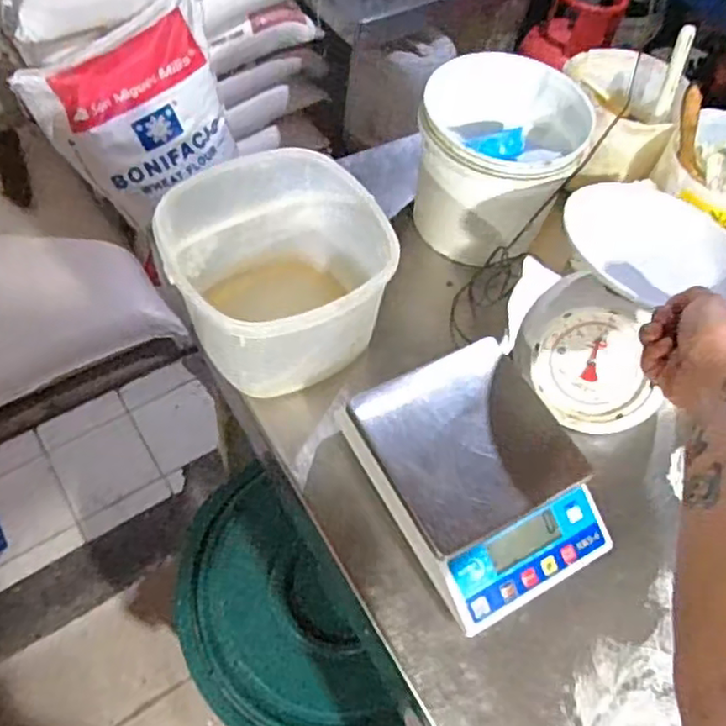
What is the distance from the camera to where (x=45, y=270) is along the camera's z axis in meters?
1.43

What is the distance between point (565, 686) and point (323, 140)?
1.67 metres

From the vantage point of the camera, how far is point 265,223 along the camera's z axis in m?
0.77

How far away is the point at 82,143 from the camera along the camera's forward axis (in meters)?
1.41

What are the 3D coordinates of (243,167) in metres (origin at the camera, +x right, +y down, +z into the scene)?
(-0.126, -0.205, 0.701)

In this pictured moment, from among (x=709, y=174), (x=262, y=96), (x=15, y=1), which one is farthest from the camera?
(x=262, y=96)

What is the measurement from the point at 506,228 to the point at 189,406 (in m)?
1.02

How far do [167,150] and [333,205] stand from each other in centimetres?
87.7

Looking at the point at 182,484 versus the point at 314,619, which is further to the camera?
the point at 182,484

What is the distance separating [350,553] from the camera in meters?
0.66

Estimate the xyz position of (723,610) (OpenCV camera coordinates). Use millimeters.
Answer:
(201, 138, 371)

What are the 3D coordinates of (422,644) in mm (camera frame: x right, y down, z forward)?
(55, 260, 617)

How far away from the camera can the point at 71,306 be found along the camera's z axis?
1447 mm

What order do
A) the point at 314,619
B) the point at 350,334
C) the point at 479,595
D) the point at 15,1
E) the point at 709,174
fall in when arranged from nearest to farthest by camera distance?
the point at 479,595
the point at 350,334
the point at 709,174
the point at 314,619
the point at 15,1

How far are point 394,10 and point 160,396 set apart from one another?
1111mm

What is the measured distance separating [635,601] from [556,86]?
0.59 meters

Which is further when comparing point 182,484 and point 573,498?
point 182,484

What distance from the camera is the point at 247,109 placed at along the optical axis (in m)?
1.76

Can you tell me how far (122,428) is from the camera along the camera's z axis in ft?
4.91

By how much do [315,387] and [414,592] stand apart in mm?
248

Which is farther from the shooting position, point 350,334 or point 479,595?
point 350,334

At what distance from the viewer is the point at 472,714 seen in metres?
0.59

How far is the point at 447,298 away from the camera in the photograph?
85.4 centimetres
